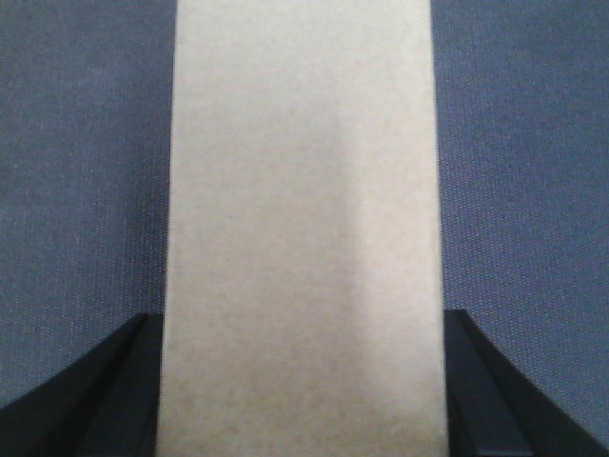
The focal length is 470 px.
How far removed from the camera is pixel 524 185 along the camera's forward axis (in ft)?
0.879

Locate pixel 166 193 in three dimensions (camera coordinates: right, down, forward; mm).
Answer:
(-72, -9, 263)

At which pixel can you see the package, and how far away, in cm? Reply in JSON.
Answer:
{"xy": [300, 190], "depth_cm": 8.3}

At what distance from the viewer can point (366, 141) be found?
0.280ft

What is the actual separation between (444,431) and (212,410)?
3.8cm

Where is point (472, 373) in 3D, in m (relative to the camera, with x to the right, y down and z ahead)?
(0.031, 0.029, 0.084)

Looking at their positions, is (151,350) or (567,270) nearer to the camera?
(151,350)

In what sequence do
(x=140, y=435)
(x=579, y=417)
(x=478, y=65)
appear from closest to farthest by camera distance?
(x=140, y=435) → (x=579, y=417) → (x=478, y=65)

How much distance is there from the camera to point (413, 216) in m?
0.083

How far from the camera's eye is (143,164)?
0.267 m

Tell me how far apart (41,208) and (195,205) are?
216 millimetres

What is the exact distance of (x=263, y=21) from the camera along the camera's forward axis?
3.52 inches

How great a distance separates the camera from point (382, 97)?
8.7 centimetres

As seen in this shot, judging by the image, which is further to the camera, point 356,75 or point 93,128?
point 93,128

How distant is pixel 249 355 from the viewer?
0.257ft

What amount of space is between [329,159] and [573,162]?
0.792ft

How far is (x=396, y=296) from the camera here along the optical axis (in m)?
0.080

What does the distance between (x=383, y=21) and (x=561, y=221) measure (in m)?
0.223
